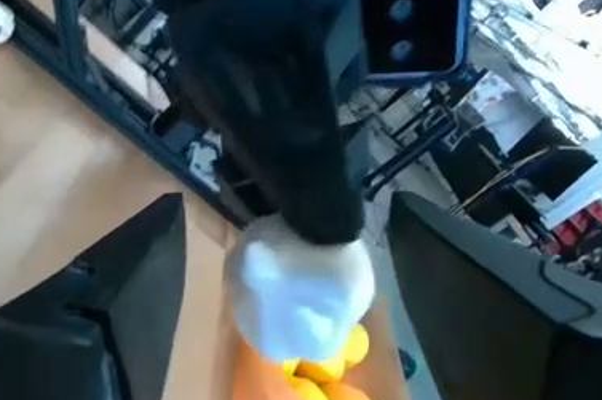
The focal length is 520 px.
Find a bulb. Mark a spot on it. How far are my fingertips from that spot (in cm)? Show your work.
Where the fingertips would meet: pixel (282, 222), depth ≈ 10.9 cm
Bulb: pixel (301, 292), depth ≈ 12.1 cm
Forward = object depth − fingertip depth = 12.1 − 10.9 = 1.2 cm
Right of the fingertips ≈ 0.6 cm
Down from the fingertips ≈ 1.9 cm
Total distance = √(forward² + right² + down²) = √(1.2² + 0.6² + 1.9²) = 2.3 cm
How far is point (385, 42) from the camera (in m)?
0.211
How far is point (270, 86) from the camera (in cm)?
15.3
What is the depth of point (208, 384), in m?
0.440
